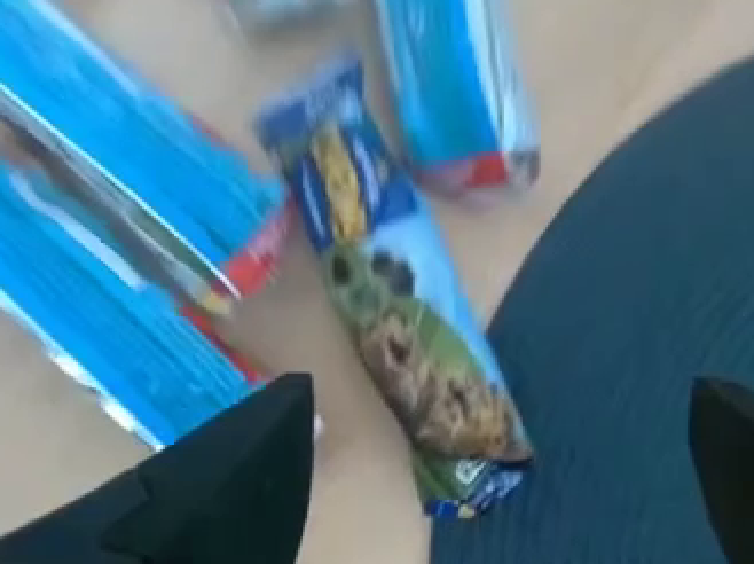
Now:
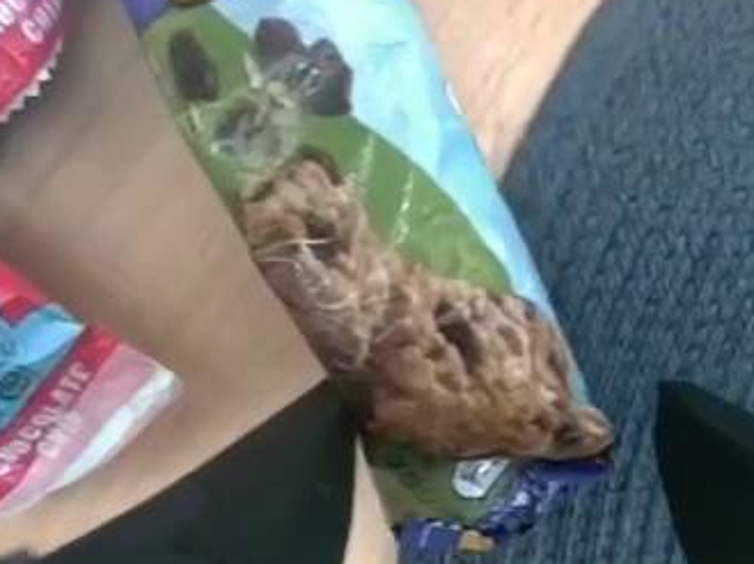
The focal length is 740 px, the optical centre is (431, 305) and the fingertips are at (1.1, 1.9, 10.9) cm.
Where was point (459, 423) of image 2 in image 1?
[458, 439]
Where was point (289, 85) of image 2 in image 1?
[385, 280]
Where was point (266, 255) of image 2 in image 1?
[370, 358]
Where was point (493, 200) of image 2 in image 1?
[479, 336]
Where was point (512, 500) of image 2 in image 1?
[485, 488]
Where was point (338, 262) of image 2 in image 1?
[403, 362]
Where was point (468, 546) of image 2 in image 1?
[463, 516]
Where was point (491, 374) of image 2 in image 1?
[473, 415]
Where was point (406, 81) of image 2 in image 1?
[441, 279]
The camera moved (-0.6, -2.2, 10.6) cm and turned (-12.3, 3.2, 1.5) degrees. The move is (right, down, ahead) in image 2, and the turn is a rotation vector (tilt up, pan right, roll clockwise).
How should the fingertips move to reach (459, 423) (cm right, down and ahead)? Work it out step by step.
Match in image 1: (458, 439)
Lens distortion: small
With the camera's turn undone = (458, 439) rotated by (12.3, -3.2, -1.5) degrees = (418, 278)
Shift in y = 278 - 423 = -145 px
Pixels from centre = 278 - 305 = -27 px
Depth = (focal length × move down - pixels from centre × move ahead) / shift = (740 × (-2.2) - (-27) × 10.6) / (-145) = (-1628 - (-286.2)) / (-145) = -1341.8 / (-145) = 9.3 cm
Right of the camera = (x - centre x) × depth / focal length = (459 - 431) × 9.3 / 740 = 0.4 cm
Down from the camera = (y - centre y) × depth / focal length = (423 - 305) × 9.3 / 740 = 1.5 cm
Offset = (right, down, depth) - fingertips = (0.4, 1.5, 9.3) - (1.1, 1.9, 10.9) = (-0.7, -0.4, -1.6) cm
If I closed now, would that point be between the fingertips? yes
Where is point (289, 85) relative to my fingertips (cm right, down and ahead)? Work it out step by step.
Match in image 1: (385, 280)
Lens distortion: too large to triangulate
Depth by eye ≈ 9.1 cm
Right of the camera = (x - centre x) × depth / focal length = (289 - 431) × 9.1 / 740 = -1.7 cm
Down from the camera = (y - centre y) × depth / focal length = (85 - 305) × 9.1 / 740 = -2.7 cm
Offset = (right, down, depth) - fingertips = (-1.7, -2.7, 9.1) - (1.1, 1.9, 10.9) = (-2.8, -4.6, -1.8) cm
If I closed now, would that point be between the fingertips? no
